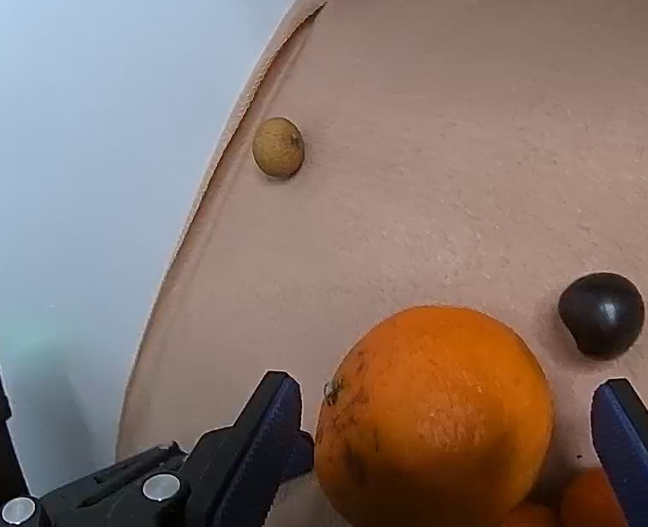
**how far between the spot at x=229, y=116 and the spot at x=233, y=398
Answer in centimeters. Number only.**
14.8

**distance camera the spot at x=145, y=334
Answer in centimeters. Number only.**
31.8

**The spot at x=233, y=398 is how far from the camera (centimeters)? Number only.**
25.4

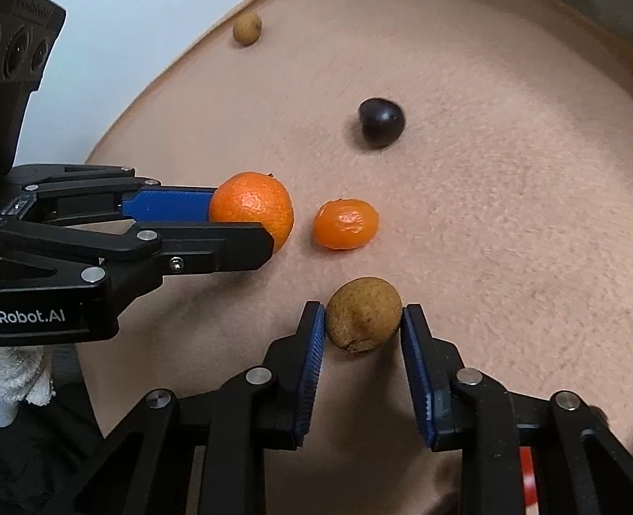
**how far between the spot at x=560, y=106 and the spot at x=132, y=208
Answer in centimeters. Number only.**
21.3

**distance camera the spot at x=560, y=106
Answer in centimeters. Number only.**
12.1

**The spot at x=220, y=291 is how far from the camera (centimeters)? Number only.**
18.0

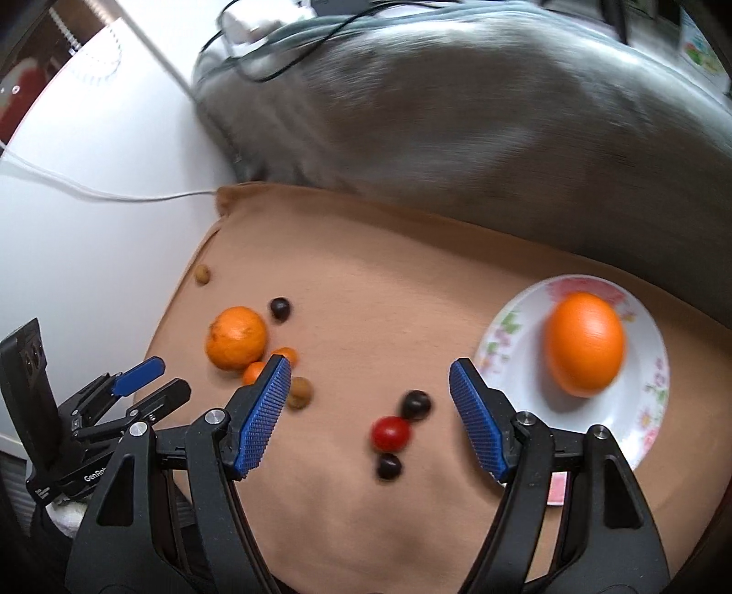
**how far between the spot at x=360, y=291 and the spot at x=263, y=153
Answer in centimeters. Number only.**
23.8

**distance camera the spot at x=263, y=153
Answer in centimeters. Number only.**
33.4

**The spot at x=196, y=266 is how far from the camera (centimeters)? Number only.**
38.4

